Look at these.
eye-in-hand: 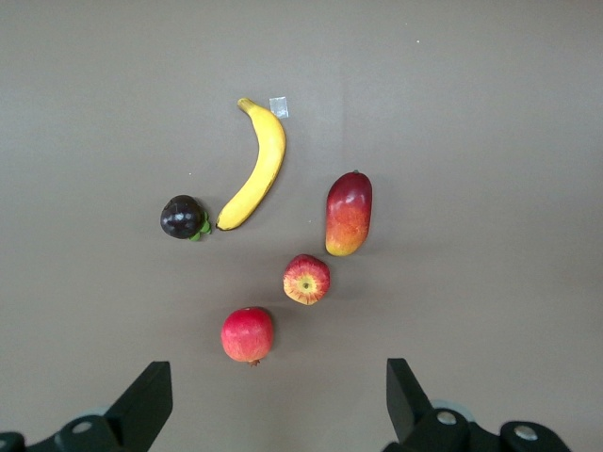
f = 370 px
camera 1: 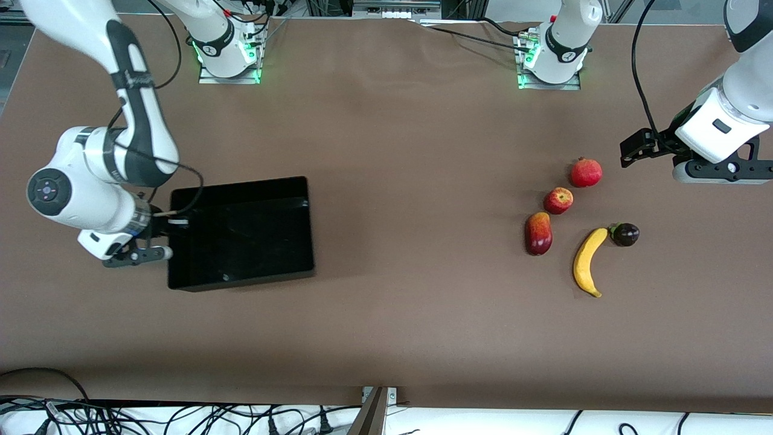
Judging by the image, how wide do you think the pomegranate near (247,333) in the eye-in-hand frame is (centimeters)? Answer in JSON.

{"answer_cm": 7.7}

